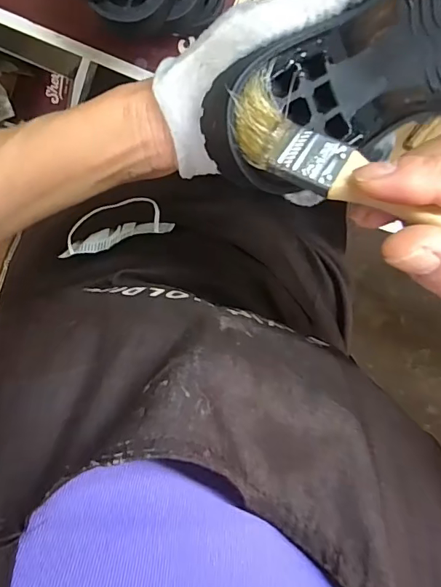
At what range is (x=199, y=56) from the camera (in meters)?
0.193

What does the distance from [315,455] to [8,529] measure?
0.384 feet

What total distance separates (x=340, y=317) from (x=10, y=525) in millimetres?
396

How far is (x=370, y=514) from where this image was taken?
0.205 m

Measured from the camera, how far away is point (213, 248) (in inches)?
15.09

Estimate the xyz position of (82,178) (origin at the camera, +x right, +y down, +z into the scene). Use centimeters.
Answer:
(-7.5, -6.3, 24.2)

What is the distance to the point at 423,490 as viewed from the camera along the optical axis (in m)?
0.240

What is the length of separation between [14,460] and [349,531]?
0.129 meters

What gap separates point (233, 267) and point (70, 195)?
0.166m

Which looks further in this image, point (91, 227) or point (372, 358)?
point (372, 358)

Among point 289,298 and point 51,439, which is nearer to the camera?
point 51,439

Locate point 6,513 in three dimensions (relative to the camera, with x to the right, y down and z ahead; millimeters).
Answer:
(-70, 70, 162)

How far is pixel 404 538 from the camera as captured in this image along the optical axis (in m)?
0.218

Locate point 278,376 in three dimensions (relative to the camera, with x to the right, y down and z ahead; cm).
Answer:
(2.3, 3.3, 20.8)

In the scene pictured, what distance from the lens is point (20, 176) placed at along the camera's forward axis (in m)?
0.232

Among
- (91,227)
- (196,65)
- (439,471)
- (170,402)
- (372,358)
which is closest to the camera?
(170,402)

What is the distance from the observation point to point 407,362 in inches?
51.45

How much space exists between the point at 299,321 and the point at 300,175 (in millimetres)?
237

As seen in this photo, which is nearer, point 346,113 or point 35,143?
point 346,113

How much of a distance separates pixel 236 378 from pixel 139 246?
0.635 feet

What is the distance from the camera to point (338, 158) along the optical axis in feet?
0.550

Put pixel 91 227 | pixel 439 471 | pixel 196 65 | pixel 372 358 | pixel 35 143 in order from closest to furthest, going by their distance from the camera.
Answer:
1. pixel 196 65
2. pixel 35 143
3. pixel 439 471
4. pixel 91 227
5. pixel 372 358

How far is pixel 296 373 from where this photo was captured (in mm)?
215
